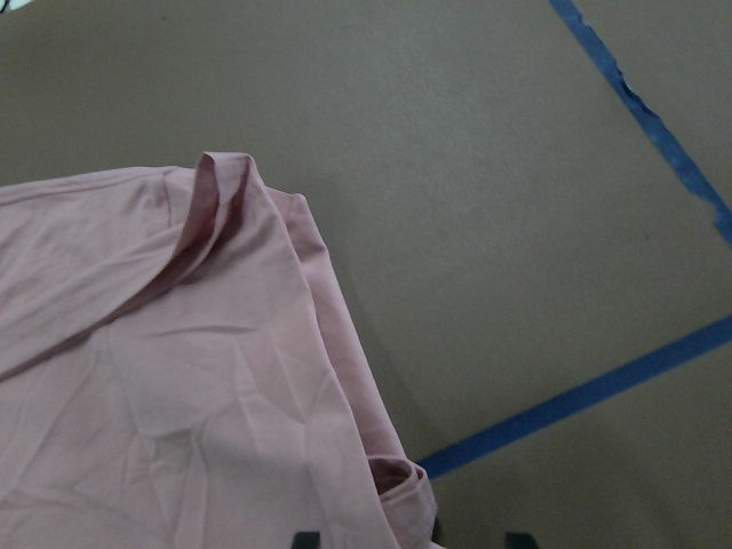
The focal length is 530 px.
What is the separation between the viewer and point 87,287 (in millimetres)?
296

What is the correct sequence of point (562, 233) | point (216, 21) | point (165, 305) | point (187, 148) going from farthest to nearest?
point (216, 21) > point (187, 148) > point (165, 305) > point (562, 233)

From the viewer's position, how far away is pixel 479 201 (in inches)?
10.55

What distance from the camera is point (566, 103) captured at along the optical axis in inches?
10.83

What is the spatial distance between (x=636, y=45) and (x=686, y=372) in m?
0.170

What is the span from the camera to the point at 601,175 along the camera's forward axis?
26.0 cm

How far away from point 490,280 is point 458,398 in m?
0.058

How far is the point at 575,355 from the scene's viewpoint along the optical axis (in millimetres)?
238

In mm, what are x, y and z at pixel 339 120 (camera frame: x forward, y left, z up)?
(298, 16, 86)

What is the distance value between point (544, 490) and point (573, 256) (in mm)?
106

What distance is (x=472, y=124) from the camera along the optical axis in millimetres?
282

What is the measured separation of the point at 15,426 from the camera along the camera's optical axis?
0.279 meters

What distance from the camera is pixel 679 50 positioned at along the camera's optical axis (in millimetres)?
272

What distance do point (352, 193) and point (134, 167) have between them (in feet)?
0.447

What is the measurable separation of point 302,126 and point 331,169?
3.4 centimetres

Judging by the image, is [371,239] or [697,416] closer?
[697,416]

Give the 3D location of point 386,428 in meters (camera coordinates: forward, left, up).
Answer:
(0.239, -0.008, -0.070)

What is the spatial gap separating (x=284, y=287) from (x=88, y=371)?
11.6 centimetres

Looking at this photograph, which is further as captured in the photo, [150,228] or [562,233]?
[150,228]

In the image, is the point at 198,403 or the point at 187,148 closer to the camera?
the point at 198,403

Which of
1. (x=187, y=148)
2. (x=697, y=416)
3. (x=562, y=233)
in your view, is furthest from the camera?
(x=187, y=148)

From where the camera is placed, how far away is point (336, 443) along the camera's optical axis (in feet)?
0.787

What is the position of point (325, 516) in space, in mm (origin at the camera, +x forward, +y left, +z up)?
(236, 19, -109)
